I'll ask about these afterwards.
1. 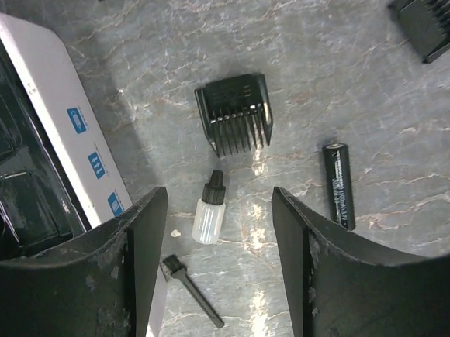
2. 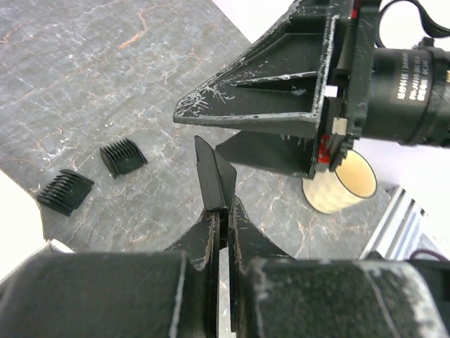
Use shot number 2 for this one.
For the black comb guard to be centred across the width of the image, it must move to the right.
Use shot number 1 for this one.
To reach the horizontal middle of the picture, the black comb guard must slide left.
